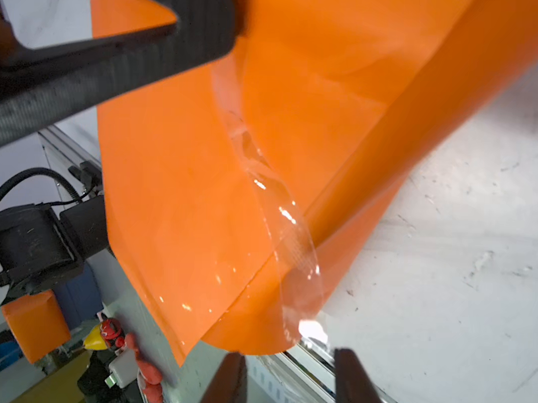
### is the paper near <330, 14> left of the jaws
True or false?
False.

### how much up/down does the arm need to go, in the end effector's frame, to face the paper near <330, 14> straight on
Estimate: 84 mm up.

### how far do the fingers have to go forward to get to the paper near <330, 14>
The paper near <330, 14>: 17 mm.

